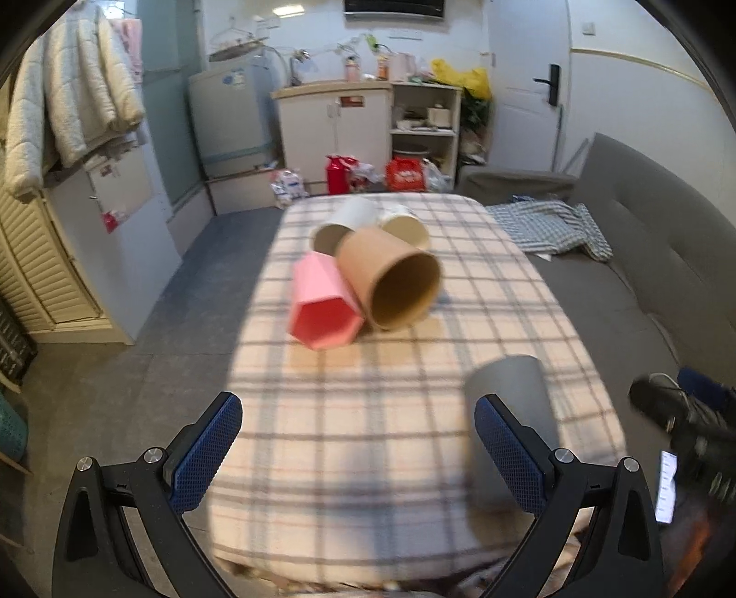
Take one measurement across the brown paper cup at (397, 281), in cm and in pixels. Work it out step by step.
Actual size ≈ 11.2 cm
Endpoints: (368, 227), (418, 318)
Size in pixels = √((418 − 368)² + (318 − 227)²) = 104 px
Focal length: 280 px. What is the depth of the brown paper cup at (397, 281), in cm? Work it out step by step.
Distance from the camera = focal length × actual size / size in pixels = 280 × 11.2 / 104 = 30.2 cm
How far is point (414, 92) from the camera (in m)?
1.52
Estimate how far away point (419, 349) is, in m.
0.28
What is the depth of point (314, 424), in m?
0.22
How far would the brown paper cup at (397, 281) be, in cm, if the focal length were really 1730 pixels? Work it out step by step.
Distance from the camera = focal length × actual size / size in pixels = 1730 × 11.2 / 104 = 186.3 cm
